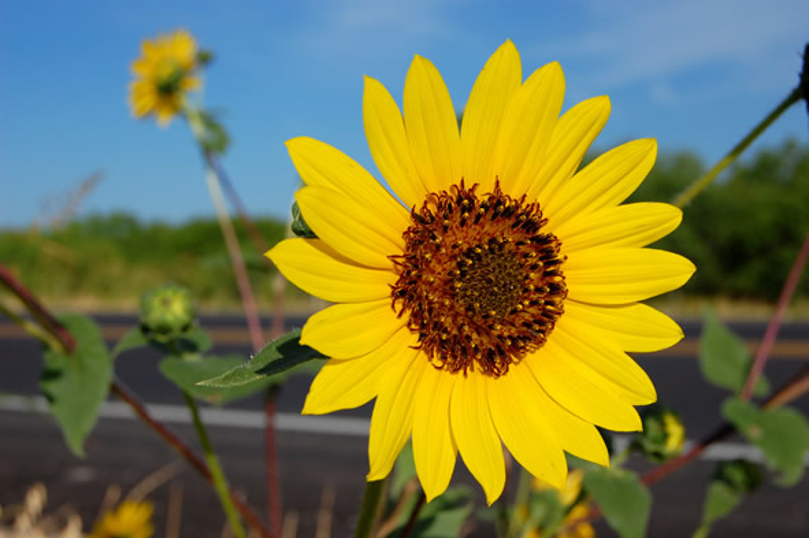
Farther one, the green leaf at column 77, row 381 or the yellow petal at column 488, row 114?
The green leaf
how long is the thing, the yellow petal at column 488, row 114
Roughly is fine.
3 centimeters
